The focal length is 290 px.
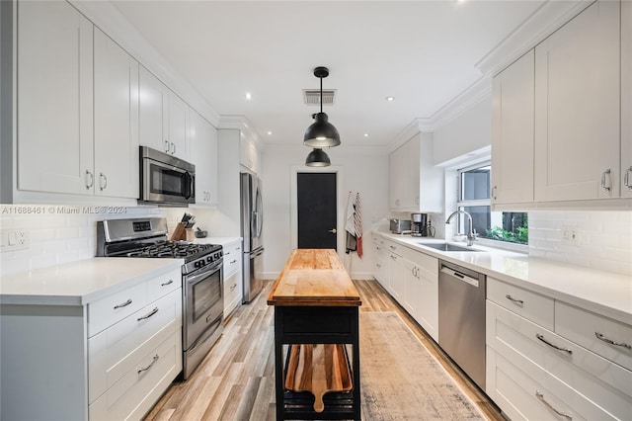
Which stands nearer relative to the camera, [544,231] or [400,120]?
[544,231]

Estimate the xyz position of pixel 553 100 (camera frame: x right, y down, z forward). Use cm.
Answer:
(144, -67, 173)

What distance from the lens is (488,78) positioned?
2537 mm

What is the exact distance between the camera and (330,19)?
1.83 meters

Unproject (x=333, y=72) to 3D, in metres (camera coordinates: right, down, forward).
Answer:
(0.15, -1.22, 2.52)

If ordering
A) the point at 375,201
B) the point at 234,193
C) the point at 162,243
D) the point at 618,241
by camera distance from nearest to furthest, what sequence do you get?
the point at 618,241 < the point at 162,243 < the point at 234,193 < the point at 375,201

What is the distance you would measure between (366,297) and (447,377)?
208 centimetres

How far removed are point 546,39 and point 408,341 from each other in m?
2.69

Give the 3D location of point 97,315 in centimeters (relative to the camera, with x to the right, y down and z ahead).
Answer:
(-105, 50, 137)

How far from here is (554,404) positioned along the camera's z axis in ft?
4.65

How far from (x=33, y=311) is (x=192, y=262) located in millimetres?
1015

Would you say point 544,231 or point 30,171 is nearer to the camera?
point 30,171

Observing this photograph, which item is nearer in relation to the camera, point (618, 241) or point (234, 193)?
point (618, 241)

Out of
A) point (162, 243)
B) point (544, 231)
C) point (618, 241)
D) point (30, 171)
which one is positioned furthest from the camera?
point (162, 243)

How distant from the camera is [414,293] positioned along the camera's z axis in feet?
10.8

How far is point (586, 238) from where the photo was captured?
1.89m

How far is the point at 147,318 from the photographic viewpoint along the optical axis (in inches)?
68.8

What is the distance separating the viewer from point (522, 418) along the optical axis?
5.29 feet

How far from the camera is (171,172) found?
101 inches

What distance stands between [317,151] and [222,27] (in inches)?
67.0

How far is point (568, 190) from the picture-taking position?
164 cm

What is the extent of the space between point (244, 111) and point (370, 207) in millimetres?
2938

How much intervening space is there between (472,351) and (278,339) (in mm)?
1517
